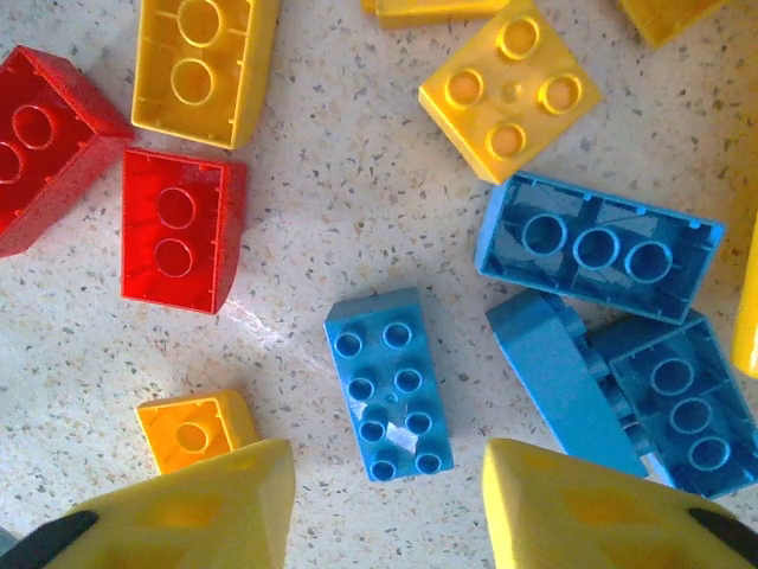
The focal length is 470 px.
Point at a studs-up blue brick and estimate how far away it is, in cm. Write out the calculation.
Position in the image: (389, 383)
Edge pixels: (345, 397), (435, 377)
Span in the image = √((435 − 345)² + (397 − 377)²) = 92 px
Actual span ≈ 3.1 cm
Distance from the camera = focal length × actual span / span in the image = 470 × 3.1 / 92 = 15.8 cm
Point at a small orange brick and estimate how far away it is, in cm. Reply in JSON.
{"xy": [190, 429], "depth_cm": 16.5}
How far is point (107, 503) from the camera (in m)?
0.065
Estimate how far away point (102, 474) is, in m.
0.199
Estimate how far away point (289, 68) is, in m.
0.149
